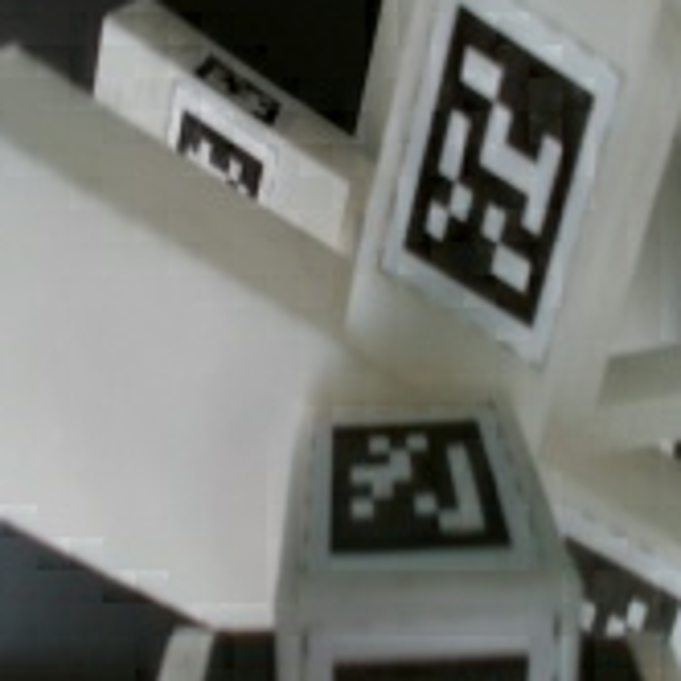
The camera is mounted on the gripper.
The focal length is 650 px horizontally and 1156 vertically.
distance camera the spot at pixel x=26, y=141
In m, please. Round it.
0.09 meters.
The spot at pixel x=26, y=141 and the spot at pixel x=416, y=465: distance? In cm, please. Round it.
approx 6 centimeters
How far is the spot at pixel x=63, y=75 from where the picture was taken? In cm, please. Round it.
The depth is 19 centimeters.
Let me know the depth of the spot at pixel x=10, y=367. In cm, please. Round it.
That's 10 centimeters.
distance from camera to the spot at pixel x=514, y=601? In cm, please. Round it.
Depth: 6 centimeters.
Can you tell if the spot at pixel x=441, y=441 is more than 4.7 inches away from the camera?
nope
